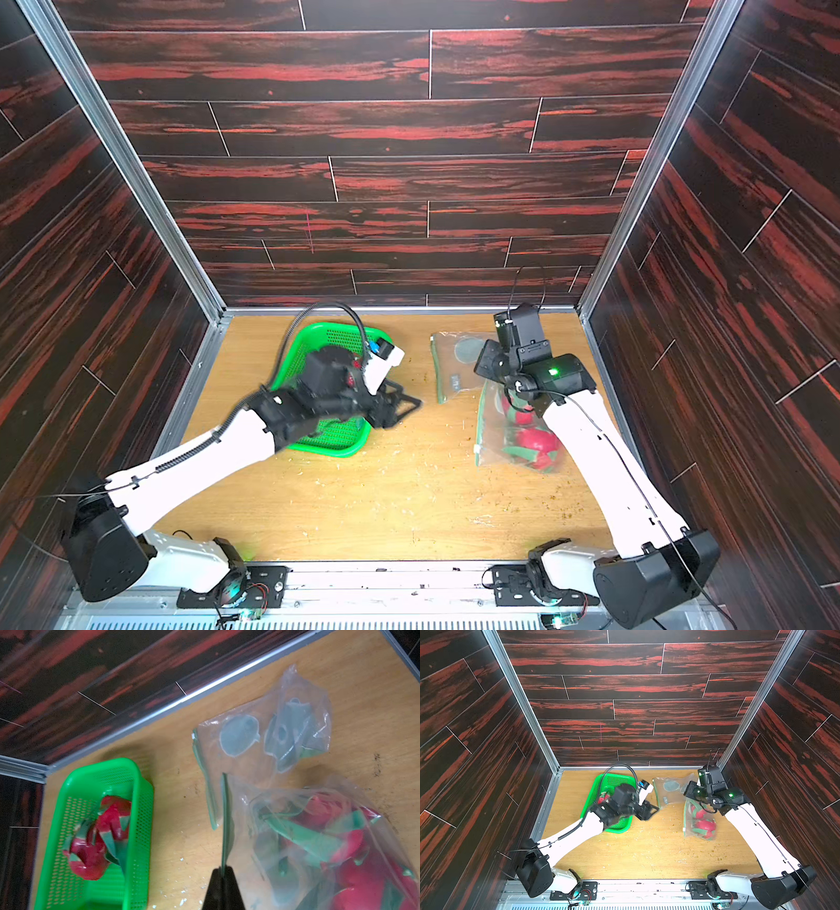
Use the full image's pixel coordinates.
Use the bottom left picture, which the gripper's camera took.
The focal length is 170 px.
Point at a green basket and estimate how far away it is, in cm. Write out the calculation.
Pixel: (144, 827)
Edges: (47, 844), (149, 849)
Size in pixels = √((149 − 47)² + (849 − 844)²) = 102 px
Real size ≈ 25.8 cm
Depth = focal length × real size ÷ size in pixels = 170 × 25.8 ÷ 102 = 43.0 cm
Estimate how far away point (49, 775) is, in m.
0.681
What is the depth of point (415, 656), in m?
0.353
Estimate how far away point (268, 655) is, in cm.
45.8
